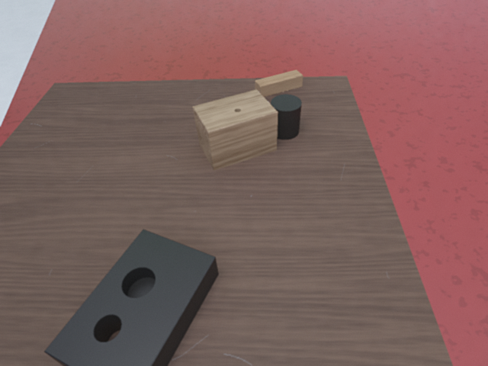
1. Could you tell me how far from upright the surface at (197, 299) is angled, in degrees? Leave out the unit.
0
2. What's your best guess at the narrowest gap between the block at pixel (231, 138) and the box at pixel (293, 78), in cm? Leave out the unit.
5.1
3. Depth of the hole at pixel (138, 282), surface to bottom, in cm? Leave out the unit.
1.2
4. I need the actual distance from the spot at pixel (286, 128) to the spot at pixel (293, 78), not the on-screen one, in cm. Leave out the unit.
9.1
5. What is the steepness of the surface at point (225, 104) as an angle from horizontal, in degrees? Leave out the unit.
0
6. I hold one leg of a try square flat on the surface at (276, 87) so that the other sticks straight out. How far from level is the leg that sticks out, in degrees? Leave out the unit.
0
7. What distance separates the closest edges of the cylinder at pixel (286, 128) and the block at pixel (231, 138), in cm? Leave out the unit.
0.6
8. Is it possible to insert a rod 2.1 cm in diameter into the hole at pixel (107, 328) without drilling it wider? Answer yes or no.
no
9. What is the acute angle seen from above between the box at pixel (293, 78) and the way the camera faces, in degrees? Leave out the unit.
69
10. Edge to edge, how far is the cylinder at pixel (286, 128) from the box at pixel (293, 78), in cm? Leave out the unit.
5.0
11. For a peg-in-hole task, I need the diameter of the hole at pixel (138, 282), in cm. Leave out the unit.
1.9
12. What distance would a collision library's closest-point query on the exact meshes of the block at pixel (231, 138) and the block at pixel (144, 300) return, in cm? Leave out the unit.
8.6
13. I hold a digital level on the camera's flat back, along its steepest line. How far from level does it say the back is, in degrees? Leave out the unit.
45
